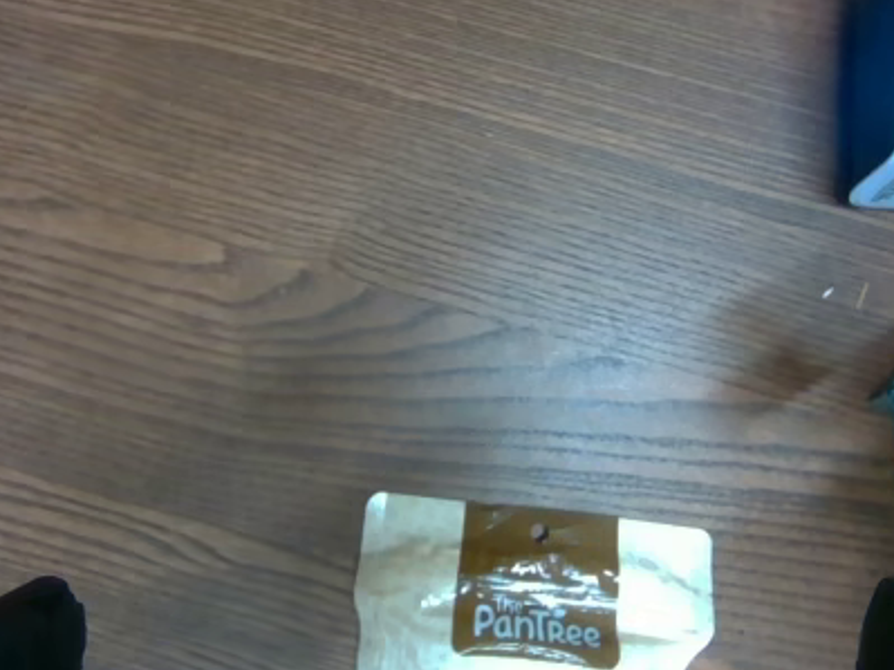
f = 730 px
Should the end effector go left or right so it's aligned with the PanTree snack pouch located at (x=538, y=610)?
Right.
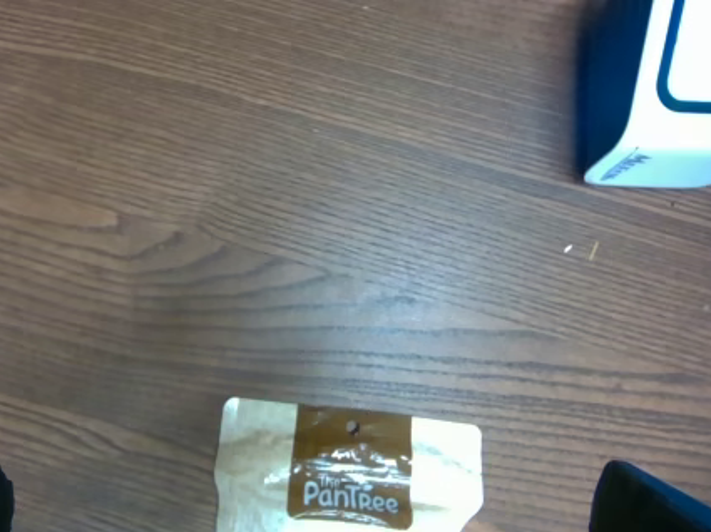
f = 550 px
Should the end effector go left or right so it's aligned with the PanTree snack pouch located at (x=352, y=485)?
Right.
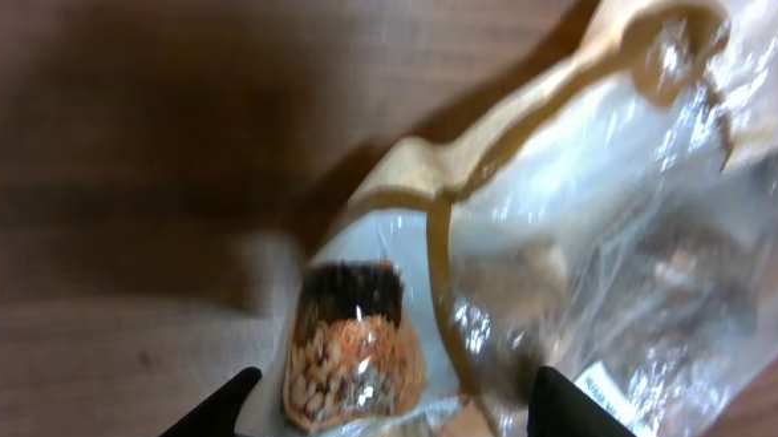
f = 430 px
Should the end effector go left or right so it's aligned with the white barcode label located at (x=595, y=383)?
Right.
